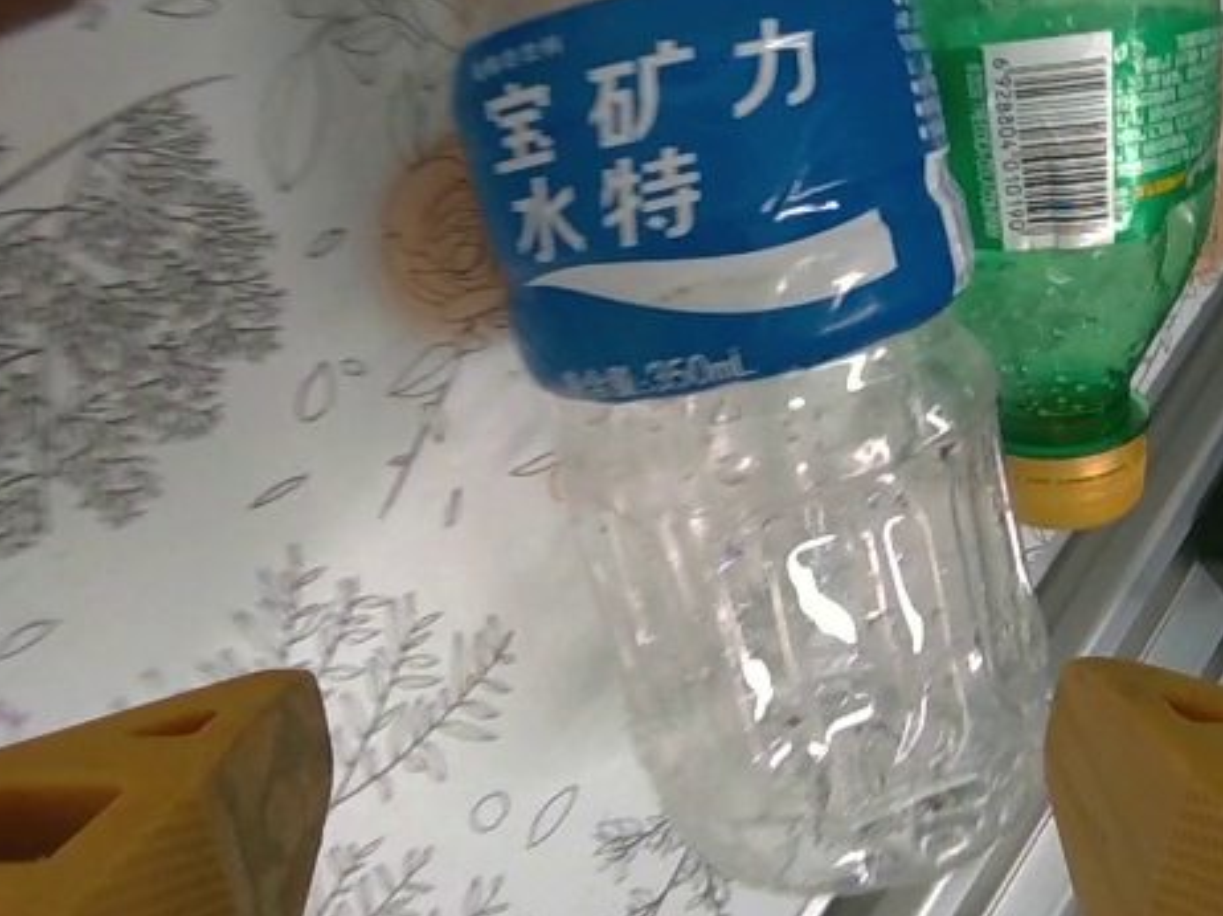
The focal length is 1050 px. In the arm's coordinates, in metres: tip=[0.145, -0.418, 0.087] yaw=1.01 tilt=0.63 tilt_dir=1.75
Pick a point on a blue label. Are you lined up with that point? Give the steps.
Blue label: at (731, 356)
Going straight down, the gripper lands at: (449, 538)
Gap right in the picture ≈ 0.018 m
Gap up in the picture ≈ 0.031 m
Picture right, in the arm's axes = (cos(yaw), sin(yaw)) = (cos(1.01), sin(1.01)) = (0.532, 0.847)
Picture up, in the arm's axes = (-sin(yaw), cos(yaw)) = (-0.847, 0.532)
Move = gap right × picture right + gap up × picture up = 0.018 × (0.532, 0.847) + 0.031 × (-0.847, 0.532) = (-0.017, 0.032) m
Target = tip + move = (0.145, -0.418) + (-0.017, 0.032) = (0.128, -0.386) m
Length of the move = √((-0.017)² + 0.032²) = 0.036 m
Lined up (within 0.02 m)? 0.036 ≥ 0.02, so no
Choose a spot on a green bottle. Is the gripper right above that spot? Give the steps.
Green bottle: at (1036, 38)
Going straight down, the gripper lands at: (449, 538)
Gap right in the picture ≈ 0.072 m
Gap up in the picture ≈ 0.074 m
Picture right, in the arm's axes = (cos(yaw), sin(yaw)) = (cos(1.01), sin(1.01)) = (0.532, 0.847)
Picture up, in the arm's axes = (-sin(yaw), cos(yaw)) = (-0.847, 0.532)
Move = gap right × picture right + gap up × picture up = 0.072 × (0.532, 0.847) + 0.074 × (-0.847, 0.532) = (-0.024, 0.100) m
Target = tip + move = (0.145, -0.418) + (-0.024, 0.100) = (0.121, -0.318) m
Length of the move = √((-0.024)² + 0.100²) = 0.103 m
Lined up (within 0.02 m)? 0.103 ≥ 0.02, so no
